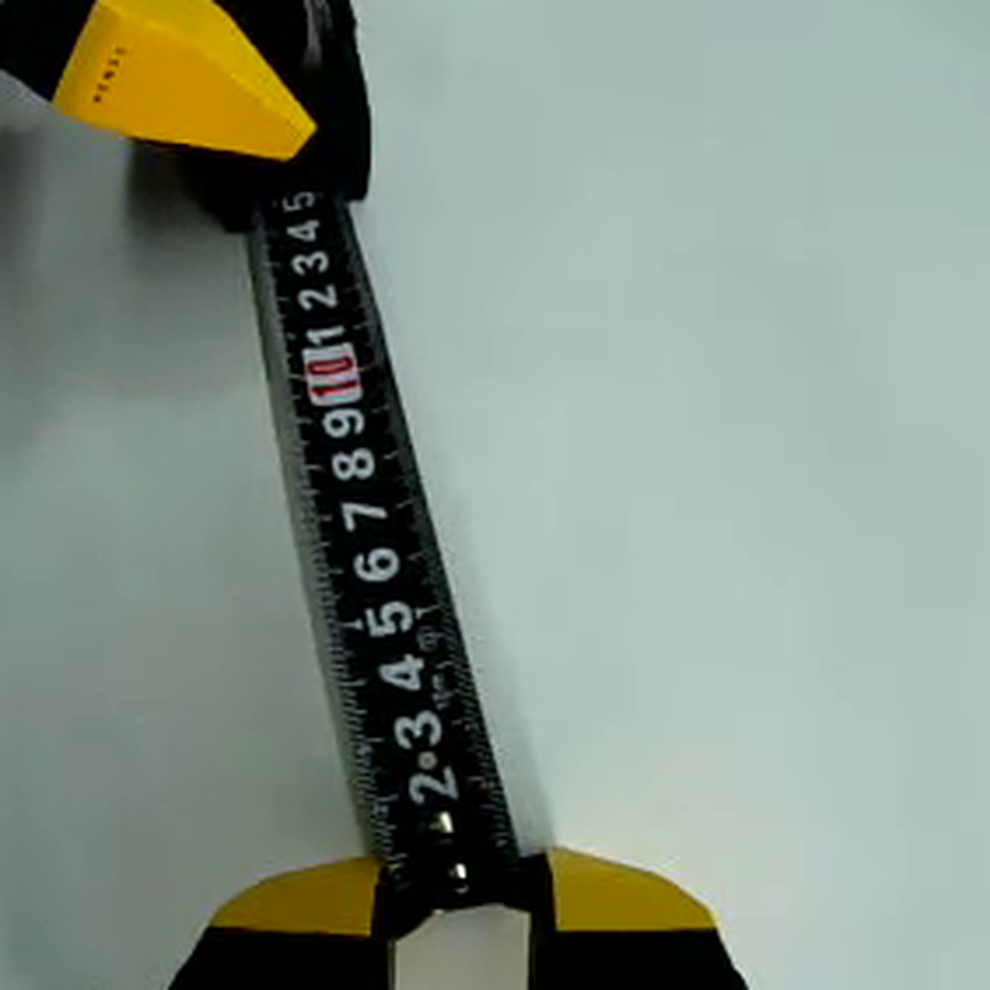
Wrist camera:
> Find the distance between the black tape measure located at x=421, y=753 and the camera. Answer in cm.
11.3 centimetres
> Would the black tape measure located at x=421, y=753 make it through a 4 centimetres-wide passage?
yep
